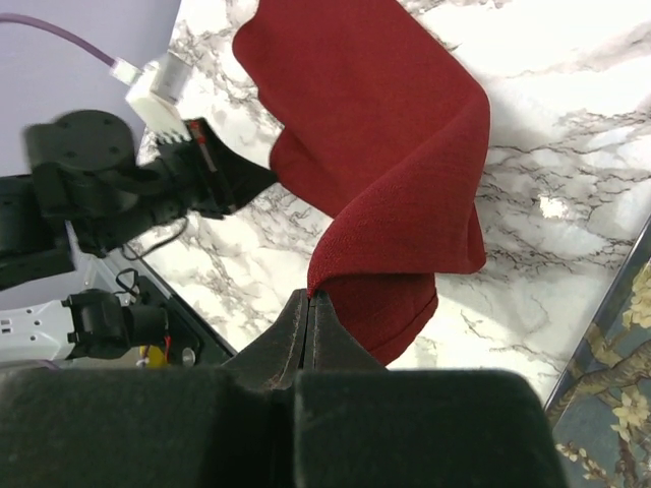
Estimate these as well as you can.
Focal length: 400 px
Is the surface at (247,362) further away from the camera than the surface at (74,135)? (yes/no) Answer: no
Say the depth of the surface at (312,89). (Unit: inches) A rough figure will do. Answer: approx. 18 in
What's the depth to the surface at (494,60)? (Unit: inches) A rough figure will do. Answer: approx. 14 in
